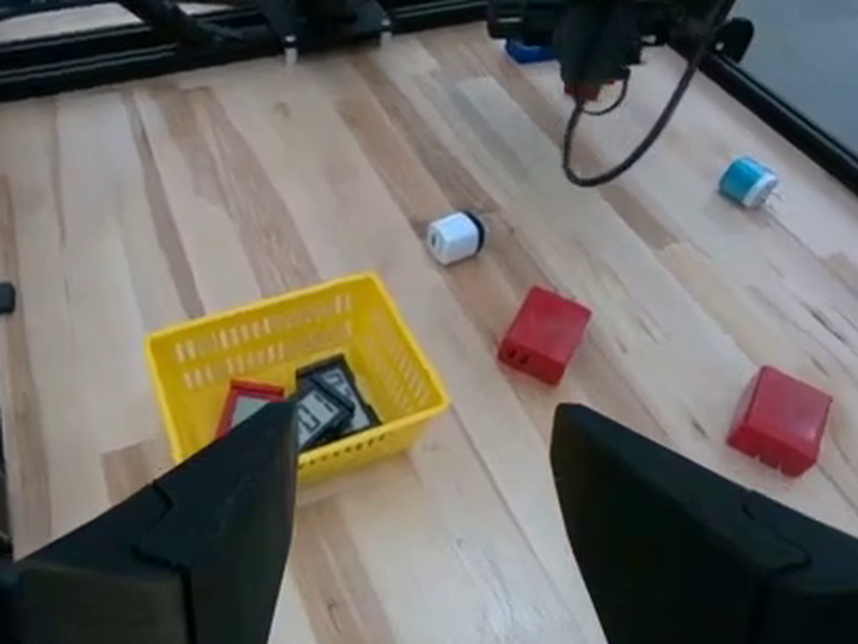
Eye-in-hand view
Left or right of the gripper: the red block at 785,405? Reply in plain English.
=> The side of the gripper that the red block at 785,405 is on is the right.
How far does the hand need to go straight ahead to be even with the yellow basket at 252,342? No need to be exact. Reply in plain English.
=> The forward distance from the fingertips along the gripper's pointing direction to the yellow basket at 252,342 is 0.31 m.
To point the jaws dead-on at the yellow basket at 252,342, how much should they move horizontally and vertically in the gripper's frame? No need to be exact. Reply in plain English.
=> The alignment correction needed for the yellow basket at 252,342 in the gripper's own frame is 0.08 m left and 0.12 m down.
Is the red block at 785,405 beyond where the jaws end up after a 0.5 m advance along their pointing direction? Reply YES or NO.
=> NO
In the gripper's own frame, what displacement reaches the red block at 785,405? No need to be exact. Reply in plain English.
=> In the end effector's own frame, reaching the red block at 785,405 takes a move of 0.26 m right, 0.15 m down and 0.29 m forward.
